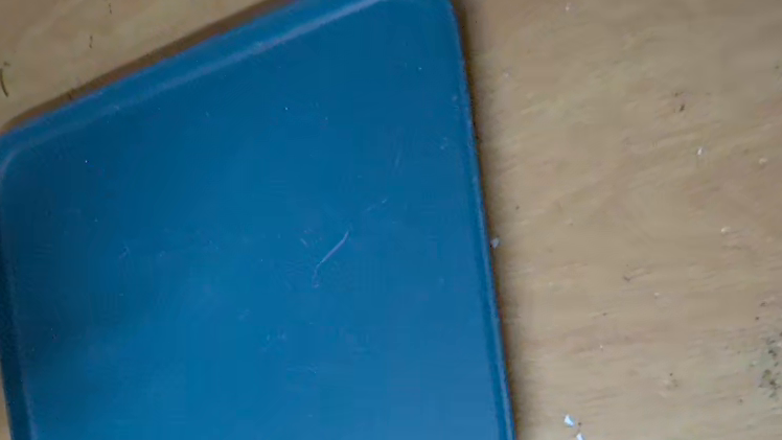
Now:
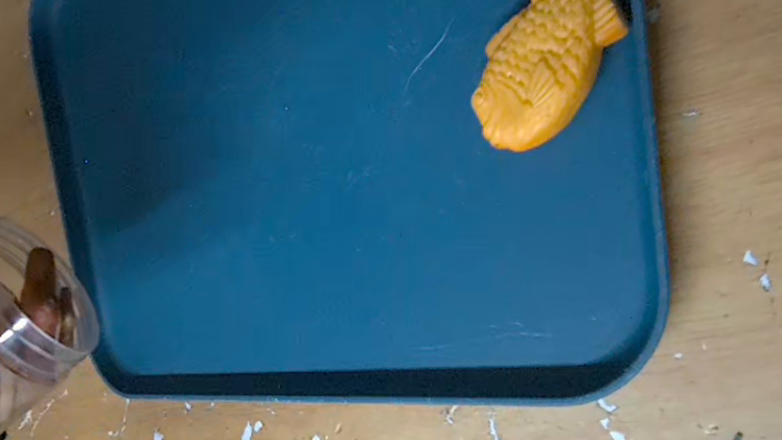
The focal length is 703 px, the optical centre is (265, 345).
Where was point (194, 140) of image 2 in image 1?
[131, 296]
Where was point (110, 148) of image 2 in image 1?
[49, 296]
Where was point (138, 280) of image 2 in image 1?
[70, 414]
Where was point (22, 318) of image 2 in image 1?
moved
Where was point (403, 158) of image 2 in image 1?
[312, 327]
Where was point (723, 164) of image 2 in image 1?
[546, 352]
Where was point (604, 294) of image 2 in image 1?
out of view
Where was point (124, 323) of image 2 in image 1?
out of view
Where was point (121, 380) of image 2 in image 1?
out of view
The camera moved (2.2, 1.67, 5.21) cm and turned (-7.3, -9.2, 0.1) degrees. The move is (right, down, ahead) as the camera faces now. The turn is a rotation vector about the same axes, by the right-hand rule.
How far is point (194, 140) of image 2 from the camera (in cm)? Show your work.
Match in image 1: (131, 296)
Lens distortion: small, but non-square pixels can throw off triangulation
Depth ≈ 33.6 cm
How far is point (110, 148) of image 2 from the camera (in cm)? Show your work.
Match in image 1: (49, 296)
Lens distortion: small, but non-square pixels can throw off triangulation
Depth ≈ 37.8 cm
